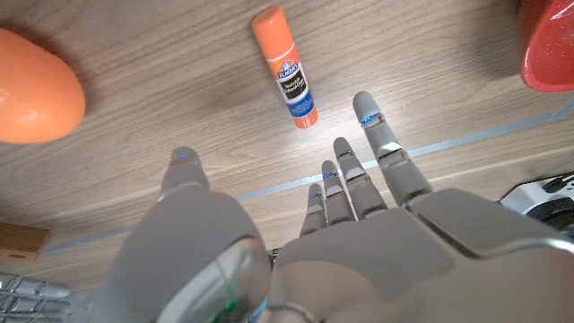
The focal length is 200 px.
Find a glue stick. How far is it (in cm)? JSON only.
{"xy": [285, 65], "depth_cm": 16.8}
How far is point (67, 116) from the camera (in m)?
0.158
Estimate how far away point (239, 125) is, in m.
0.239
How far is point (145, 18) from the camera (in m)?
0.156
